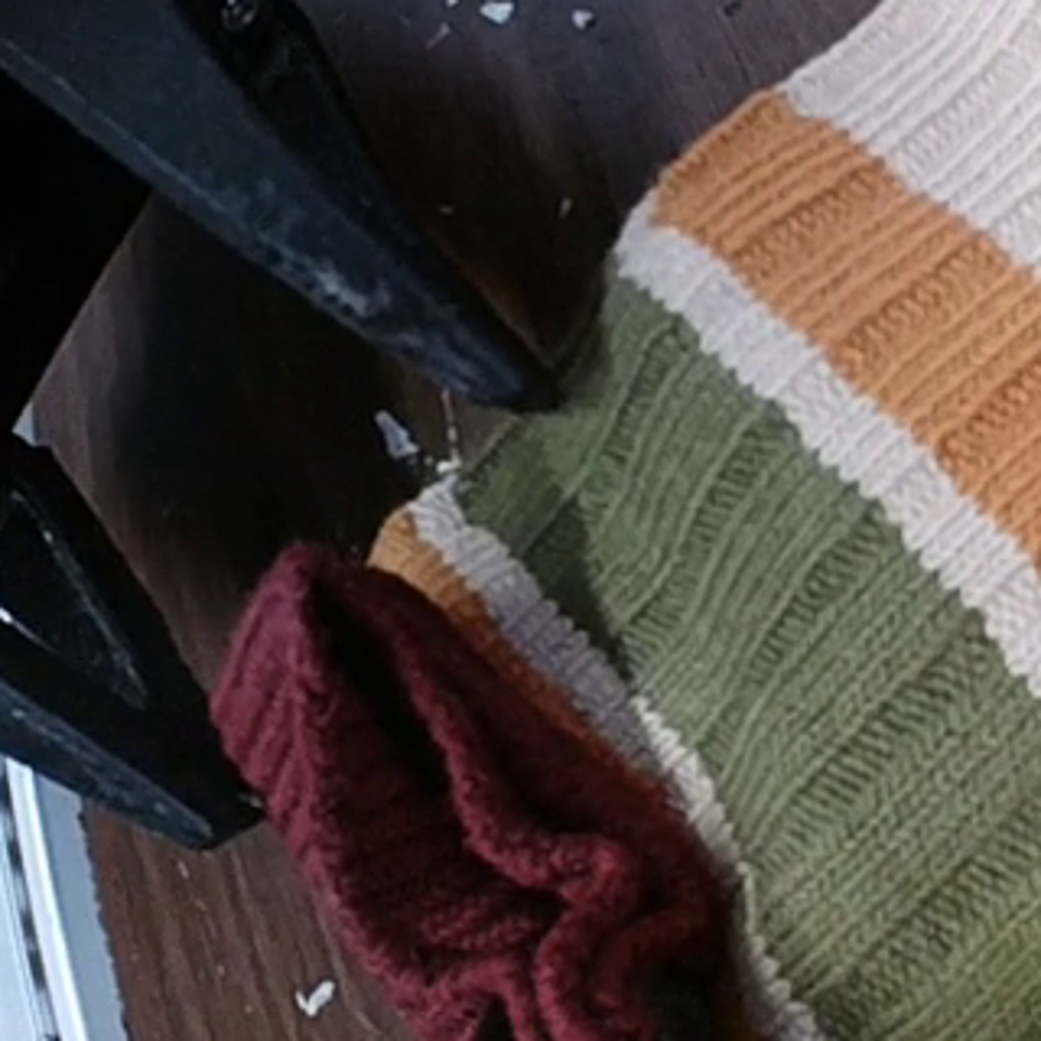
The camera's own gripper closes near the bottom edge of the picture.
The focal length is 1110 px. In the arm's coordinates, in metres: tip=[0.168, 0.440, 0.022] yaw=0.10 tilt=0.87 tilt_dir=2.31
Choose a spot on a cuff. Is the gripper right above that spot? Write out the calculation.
Cuff: pixel (473, 863)
Where the gripper would land: (662, 1004)
Offset right in the picture ≈ -0.003 m
Offset up in the picture ≈ 0.017 m
Picture right, in the arm's axes = (cos(yaw), sin(yaw)) = (cos(0.10), sin(0.10)) = (0.995, 0.100)
Picture up, in the arm's axes = (-sin(yaw), cos(yaw)) = (-0.100, 0.995)
Move = offset right · picture right + offset up · picture up = -0.003 · (0.995, 0.100) + 0.017 · (-0.100, 0.995) = (-0.005, 0.017) m
New position = tip + move = (0.168, 0.440) + (-0.005, 0.017) = (0.163, 0.457) m
Length of the move = √((-0.005)² + 0.017²) = 0.018 m
Lined up (within 0.02 m)? 0.018 < 0.02, so yes
